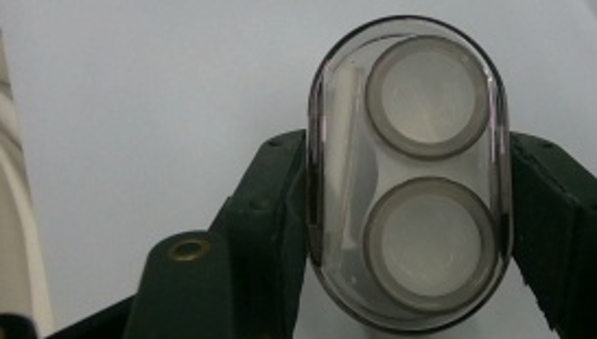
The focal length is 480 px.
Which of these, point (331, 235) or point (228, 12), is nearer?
point (331, 235)

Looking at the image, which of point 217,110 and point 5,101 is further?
point 5,101

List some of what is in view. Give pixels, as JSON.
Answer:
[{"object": "small clear oval case", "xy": [407, 173]}]

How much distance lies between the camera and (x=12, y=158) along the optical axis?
0.709 ft

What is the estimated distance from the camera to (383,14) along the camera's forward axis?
0.154 m

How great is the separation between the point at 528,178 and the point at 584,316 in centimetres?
2.3

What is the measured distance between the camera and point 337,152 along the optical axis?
85 millimetres

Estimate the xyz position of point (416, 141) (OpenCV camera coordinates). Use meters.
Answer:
(0.020, -0.005, 0.079)

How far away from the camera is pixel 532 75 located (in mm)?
140

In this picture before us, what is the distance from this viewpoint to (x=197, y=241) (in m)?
0.071

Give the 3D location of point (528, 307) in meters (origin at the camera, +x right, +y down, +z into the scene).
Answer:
(0.062, 0.037, 0.123)

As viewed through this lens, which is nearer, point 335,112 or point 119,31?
point 335,112

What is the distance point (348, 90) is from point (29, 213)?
6.36 inches

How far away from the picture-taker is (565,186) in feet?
0.228

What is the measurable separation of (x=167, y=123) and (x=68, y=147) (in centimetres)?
3.1

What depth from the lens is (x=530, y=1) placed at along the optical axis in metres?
0.146

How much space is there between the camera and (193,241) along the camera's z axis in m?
0.071

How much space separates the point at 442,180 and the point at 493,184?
0.033ft
